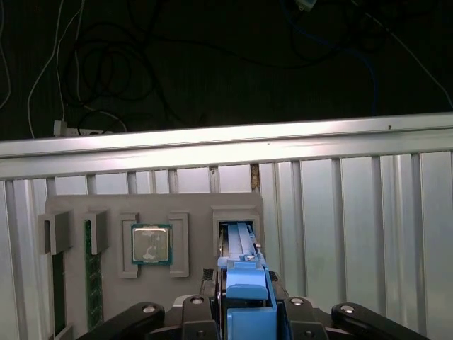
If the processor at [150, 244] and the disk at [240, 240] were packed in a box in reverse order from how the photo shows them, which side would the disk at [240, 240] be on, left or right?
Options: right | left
left
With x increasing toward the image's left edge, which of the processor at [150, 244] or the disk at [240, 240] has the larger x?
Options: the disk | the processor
the processor
